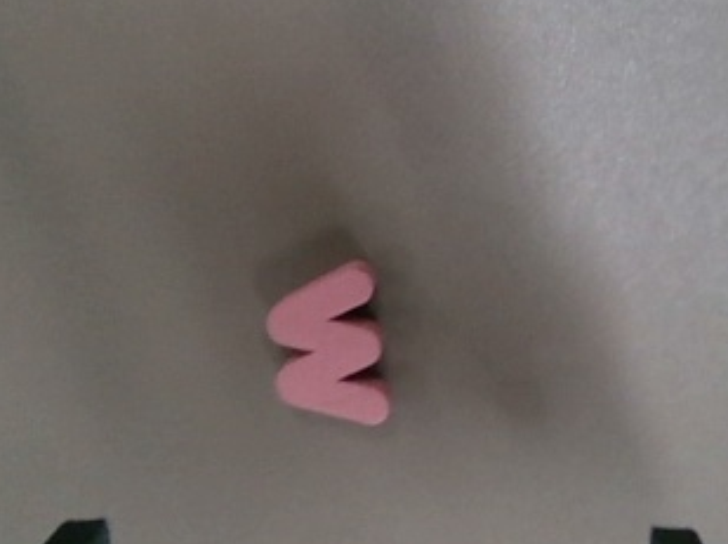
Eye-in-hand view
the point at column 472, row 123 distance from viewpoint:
20 cm.
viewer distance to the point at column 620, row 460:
21 cm.
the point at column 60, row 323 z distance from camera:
22 cm.
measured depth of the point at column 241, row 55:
20 cm.
